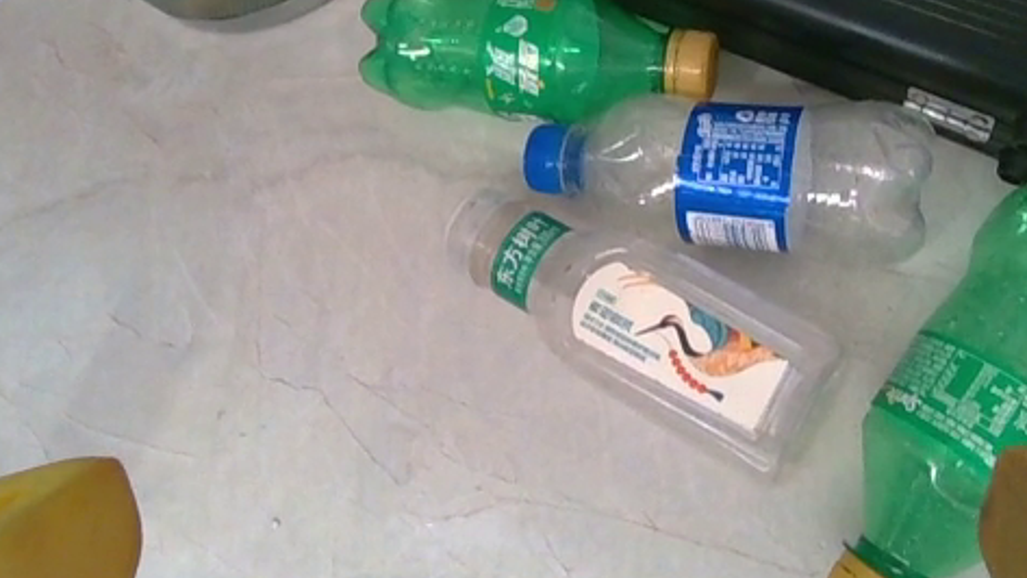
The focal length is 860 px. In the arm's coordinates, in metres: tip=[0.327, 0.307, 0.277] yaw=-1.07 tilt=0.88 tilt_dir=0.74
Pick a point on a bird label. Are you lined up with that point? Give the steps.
Bird label: pixel (652, 331)
Going straight down, the gripper lands at: (750, 520)
Gap right in the picture ≈ -0.022 m
Gap up in the picture ≈ 0.061 m
Picture right, in the arm's axes = (cos(yaw), sin(yaw)) = (cos(-1.07), sin(-1.07)) = (0.480, -0.877)
Picture up, in the arm's axes = (-sin(yaw), cos(yaw)) = (0.877, 0.480)
Move = gap right × picture right + gap up × picture up = -0.022 × (0.480, -0.877) + 0.061 × (0.877, 0.480) = (0.043, 0.049) m
New position = tip + move = (0.327, 0.307) + (0.043, 0.049) = (0.370, 0.356) m
Length of the move = √(0.043² + 0.049²) = 0.065 m
Lined up (within 0.02 m)? 0.065 ≥ 0.02, so no
